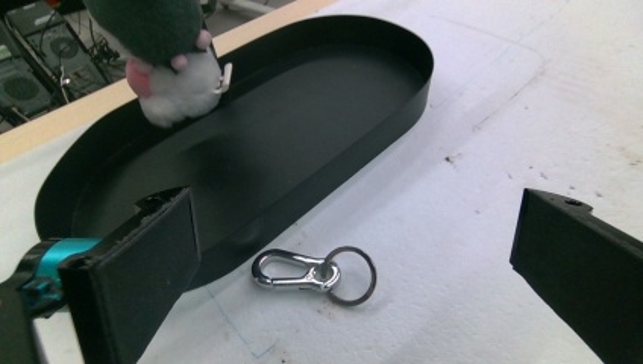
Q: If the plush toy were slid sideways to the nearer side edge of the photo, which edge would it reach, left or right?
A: Left.
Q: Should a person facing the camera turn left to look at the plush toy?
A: No.
